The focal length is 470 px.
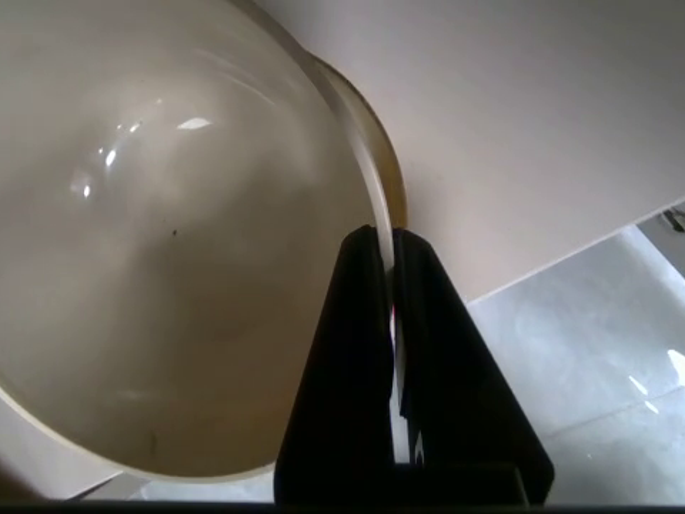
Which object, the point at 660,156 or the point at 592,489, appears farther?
the point at 592,489

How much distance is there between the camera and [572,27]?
0.17 metres

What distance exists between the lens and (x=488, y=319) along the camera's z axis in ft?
1.96

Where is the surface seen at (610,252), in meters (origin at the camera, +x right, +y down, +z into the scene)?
(0.318, -0.006, 0.545)

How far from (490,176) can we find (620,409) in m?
0.51

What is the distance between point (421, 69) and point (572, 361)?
501 millimetres

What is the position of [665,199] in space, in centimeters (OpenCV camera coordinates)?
(12.0, -2.2, 17.0)

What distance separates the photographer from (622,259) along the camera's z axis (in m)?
0.54

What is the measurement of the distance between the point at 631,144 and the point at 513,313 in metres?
0.45

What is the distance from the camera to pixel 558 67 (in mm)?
170

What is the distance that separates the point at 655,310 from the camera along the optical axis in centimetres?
53.0

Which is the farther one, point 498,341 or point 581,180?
point 498,341

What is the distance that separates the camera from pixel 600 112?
0.17 meters

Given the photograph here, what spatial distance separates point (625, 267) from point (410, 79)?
18.68 inches

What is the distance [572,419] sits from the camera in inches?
22.40

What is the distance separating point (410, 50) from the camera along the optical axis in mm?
183

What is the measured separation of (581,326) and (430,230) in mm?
458

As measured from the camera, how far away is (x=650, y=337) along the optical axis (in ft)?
1.75

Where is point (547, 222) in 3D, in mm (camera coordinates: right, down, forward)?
(80, -14, 180)

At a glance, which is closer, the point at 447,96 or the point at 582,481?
the point at 447,96

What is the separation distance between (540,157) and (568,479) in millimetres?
548
